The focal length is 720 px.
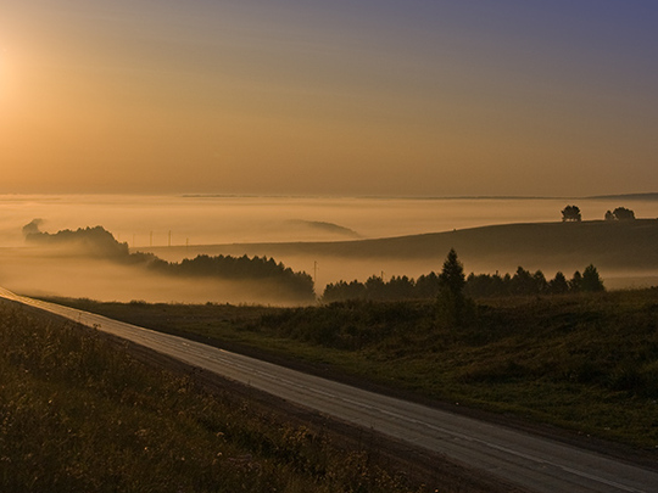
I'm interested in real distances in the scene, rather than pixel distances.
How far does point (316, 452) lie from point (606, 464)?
7026 millimetres

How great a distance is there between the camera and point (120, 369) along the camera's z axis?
15105mm

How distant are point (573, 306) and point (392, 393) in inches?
582

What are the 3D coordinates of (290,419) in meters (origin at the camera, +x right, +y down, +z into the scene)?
(-1.07, 4.79, 20.18)

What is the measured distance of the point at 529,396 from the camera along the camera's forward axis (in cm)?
2530

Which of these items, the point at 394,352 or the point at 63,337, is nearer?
the point at 63,337

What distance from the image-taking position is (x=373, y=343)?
39253 mm

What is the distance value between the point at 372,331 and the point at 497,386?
1497 cm

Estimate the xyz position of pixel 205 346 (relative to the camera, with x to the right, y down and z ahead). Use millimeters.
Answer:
(-6888, 5552, 40263)

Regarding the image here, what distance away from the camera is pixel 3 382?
35.5 feet

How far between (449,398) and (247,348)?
54.0 ft

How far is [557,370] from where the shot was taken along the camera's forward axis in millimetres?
27714

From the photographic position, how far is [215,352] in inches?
1465

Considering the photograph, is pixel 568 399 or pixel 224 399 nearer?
pixel 224 399

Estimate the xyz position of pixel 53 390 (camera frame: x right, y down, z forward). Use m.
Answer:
(-4.39, 2.28, 11.47)

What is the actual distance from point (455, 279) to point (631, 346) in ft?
51.3

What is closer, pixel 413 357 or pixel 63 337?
pixel 63 337

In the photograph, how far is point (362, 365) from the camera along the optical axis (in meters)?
33.7

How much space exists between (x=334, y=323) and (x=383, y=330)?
4.17 metres

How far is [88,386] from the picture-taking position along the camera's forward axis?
42.2 ft

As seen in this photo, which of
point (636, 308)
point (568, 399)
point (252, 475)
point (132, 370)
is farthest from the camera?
point (636, 308)

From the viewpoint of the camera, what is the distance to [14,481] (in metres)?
7.37

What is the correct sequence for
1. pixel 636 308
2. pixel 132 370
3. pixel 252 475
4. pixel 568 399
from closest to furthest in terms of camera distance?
1. pixel 252 475
2. pixel 132 370
3. pixel 568 399
4. pixel 636 308
